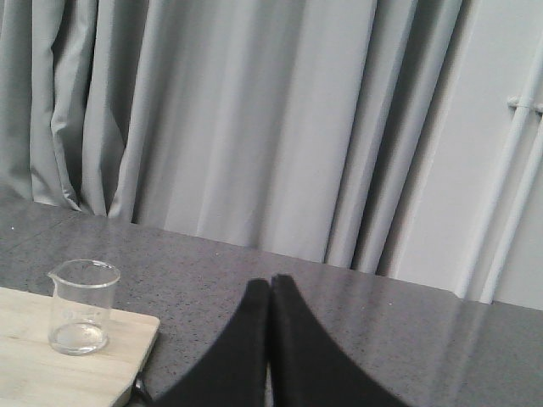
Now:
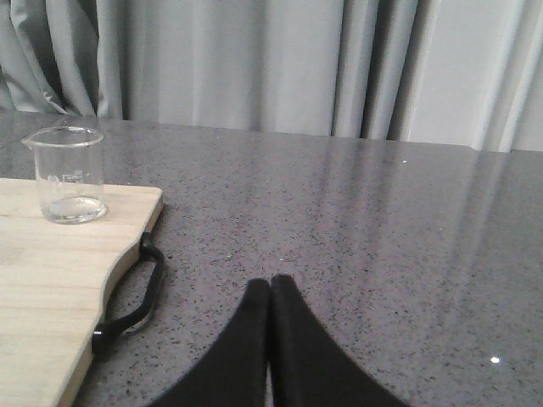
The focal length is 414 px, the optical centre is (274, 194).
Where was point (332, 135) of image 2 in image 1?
[324, 262]
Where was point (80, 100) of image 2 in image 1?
[95, 200]
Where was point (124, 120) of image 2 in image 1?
[132, 224]
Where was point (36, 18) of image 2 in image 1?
[73, 127]
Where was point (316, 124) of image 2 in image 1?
[312, 248]
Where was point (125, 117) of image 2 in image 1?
[133, 220]
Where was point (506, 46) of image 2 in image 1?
[490, 207]
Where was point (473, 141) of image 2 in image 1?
[457, 287]
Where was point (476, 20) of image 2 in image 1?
[463, 181]
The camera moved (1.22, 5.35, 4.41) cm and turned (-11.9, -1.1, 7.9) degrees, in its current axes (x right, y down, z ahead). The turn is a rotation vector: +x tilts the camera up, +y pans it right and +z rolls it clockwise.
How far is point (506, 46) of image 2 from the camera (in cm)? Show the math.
In image 1: (490, 207)
Lens distortion: small
Without the rotation = (490, 207) rotated by (11.9, 1.1, -7.9) degrees = (499, 88)
Shift in y = 88 - 46 = 42 px
Pixels from centre = 88 - 194 = -106 px
Depth = (focal length * move down - pixels from centre * move ahead) / shift = (414 * 5.35 - (-106) * 4.41) / 42 = (2214.9 - (-467.46)) / 42 = 2682.36 / 42 = 63.9 cm
